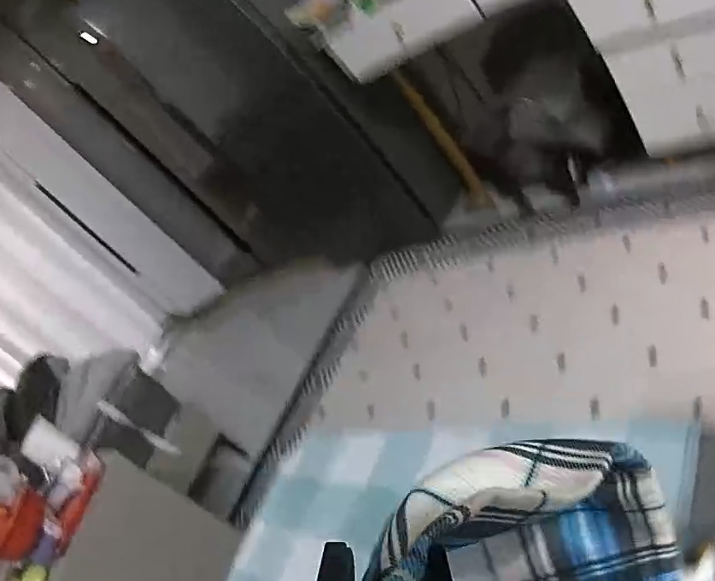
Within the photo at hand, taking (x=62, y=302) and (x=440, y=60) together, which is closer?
(x=440, y=60)

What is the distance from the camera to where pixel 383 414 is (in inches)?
45.09

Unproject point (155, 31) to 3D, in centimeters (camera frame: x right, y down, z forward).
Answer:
(-60.1, -81.9, 138.1)

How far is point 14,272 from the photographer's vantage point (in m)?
2.265

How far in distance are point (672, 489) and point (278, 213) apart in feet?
5.202

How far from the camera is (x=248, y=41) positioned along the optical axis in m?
1.300

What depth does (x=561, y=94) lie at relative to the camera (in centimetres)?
120.1

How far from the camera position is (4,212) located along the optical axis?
223.8cm

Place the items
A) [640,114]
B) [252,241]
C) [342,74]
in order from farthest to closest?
[252,241] → [342,74] → [640,114]

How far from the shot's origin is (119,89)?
1.643 meters

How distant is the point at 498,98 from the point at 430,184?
33.1 centimetres

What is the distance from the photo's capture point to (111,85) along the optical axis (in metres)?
1.640

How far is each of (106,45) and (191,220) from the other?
813mm

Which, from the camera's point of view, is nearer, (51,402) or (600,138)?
(600,138)

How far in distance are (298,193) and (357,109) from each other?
416mm

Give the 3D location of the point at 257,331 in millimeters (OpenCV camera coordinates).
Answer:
(-365, 142, 1905)

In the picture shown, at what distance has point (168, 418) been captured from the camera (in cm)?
128.9
